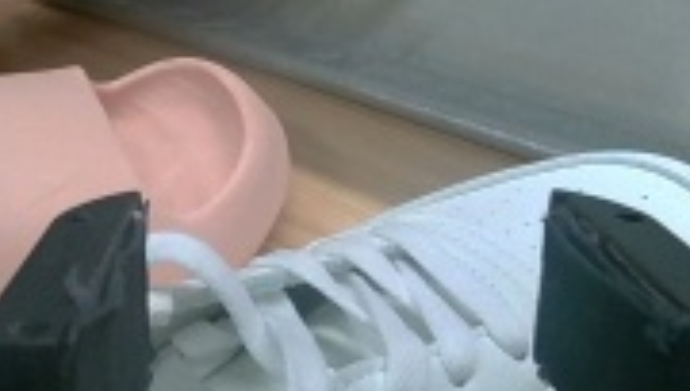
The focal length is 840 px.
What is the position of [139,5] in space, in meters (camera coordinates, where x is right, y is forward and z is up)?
(-0.104, 0.413, 0.096)

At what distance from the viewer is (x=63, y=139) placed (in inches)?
9.54

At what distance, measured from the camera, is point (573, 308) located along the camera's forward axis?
0.094 m

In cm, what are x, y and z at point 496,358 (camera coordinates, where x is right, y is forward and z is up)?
(2.8, 15.8, -3.0)

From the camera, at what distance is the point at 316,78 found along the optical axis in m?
0.350

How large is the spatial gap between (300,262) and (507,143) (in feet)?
0.515

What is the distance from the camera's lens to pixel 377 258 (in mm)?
177

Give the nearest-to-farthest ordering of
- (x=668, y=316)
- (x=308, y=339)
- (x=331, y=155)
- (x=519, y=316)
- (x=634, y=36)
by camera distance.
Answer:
(x=668, y=316) < (x=308, y=339) < (x=519, y=316) < (x=331, y=155) < (x=634, y=36)

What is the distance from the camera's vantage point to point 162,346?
0.185 metres

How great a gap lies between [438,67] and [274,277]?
208 millimetres

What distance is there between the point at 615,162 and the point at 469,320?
0.079 m

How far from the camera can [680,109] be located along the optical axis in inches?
12.52

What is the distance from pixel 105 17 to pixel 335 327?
0.301 metres

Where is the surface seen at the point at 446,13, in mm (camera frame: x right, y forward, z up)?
(45, 384, 82)

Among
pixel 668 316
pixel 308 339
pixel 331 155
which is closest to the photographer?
pixel 668 316

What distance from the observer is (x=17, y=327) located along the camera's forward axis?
2.75 inches

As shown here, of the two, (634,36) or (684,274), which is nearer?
(684,274)

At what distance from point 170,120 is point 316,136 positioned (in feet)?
0.194

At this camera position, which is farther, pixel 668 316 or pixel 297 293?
pixel 297 293

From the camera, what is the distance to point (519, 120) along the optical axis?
31.9cm

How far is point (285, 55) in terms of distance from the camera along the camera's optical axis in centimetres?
36.6

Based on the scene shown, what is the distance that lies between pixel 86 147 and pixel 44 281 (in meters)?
0.174
